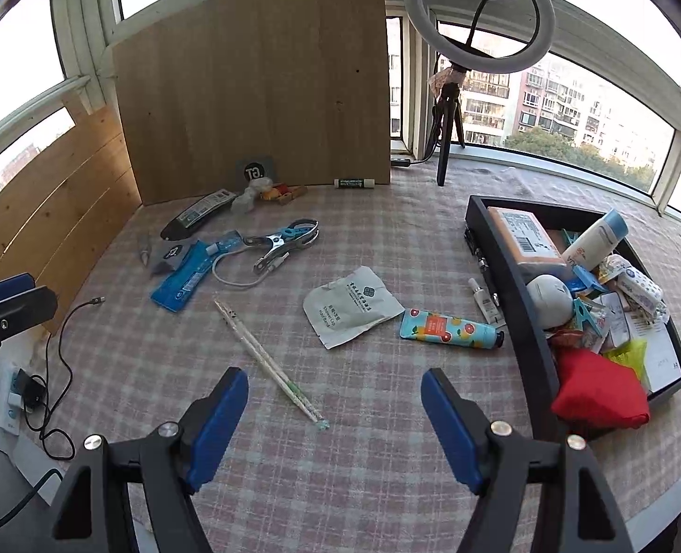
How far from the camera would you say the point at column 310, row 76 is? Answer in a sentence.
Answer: The camera is 38.1 cm from the point at column 310, row 76.
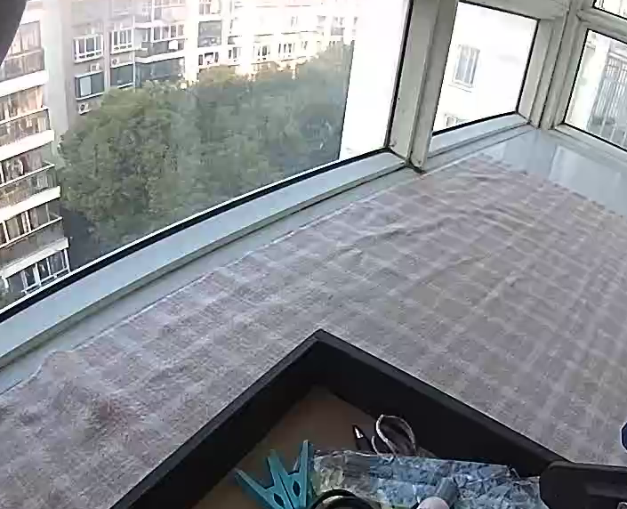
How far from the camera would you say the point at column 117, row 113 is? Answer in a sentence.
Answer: The camera is 49.3 cm from the point at column 117, row 113.
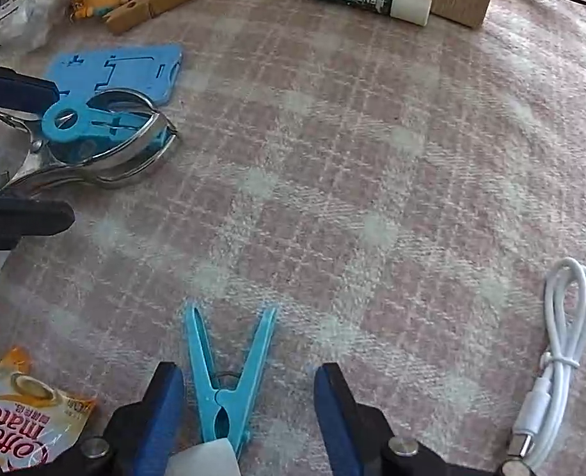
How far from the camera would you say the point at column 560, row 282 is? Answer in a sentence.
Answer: The camera is 12.4 cm from the point at column 560, row 282.
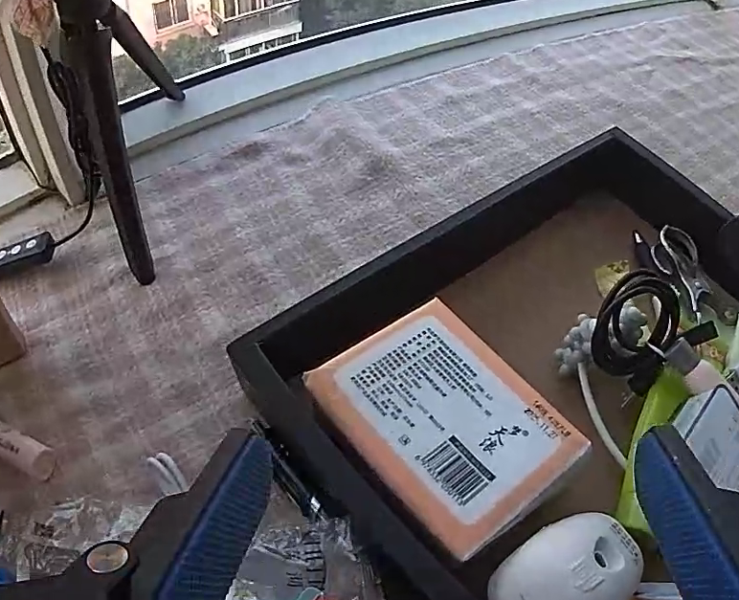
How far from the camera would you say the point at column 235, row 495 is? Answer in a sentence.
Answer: The camera is 9.9 cm from the point at column 235, row 495.
